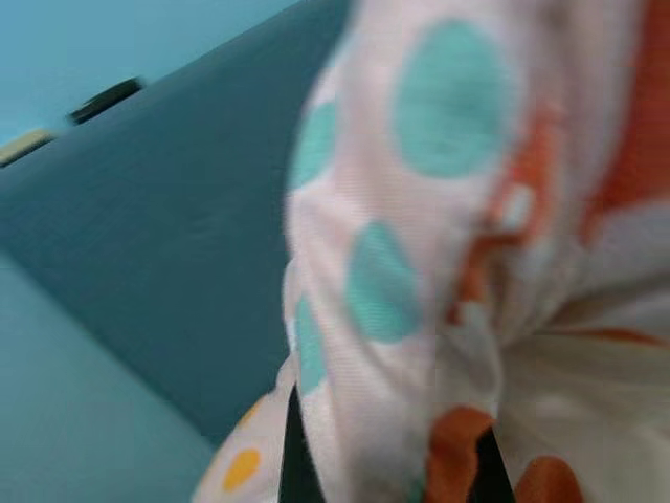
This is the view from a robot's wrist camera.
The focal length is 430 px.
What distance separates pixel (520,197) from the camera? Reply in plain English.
The camera sees pixel (520,197) at a depth of 6.4 centimeters.
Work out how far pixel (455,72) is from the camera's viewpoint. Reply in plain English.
From the lens, pixel (455,72) is about 6.4 centimeters away.
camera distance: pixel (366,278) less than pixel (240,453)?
Yes.
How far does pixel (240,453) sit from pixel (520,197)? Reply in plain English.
The 3D distance between pixel (520,197) and pixel (240,453) comes to 10.1 centimeters.
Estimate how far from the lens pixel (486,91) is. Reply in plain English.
From the lens, pixel (486,91) is about 6.4 centimeters away.
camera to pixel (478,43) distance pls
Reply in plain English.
The estimated depth of pixel (478,43) from the camera is 6.3 centimeters.
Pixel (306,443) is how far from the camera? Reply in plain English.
Pixel (306,443) sits 6.5 centimeters from the camera.
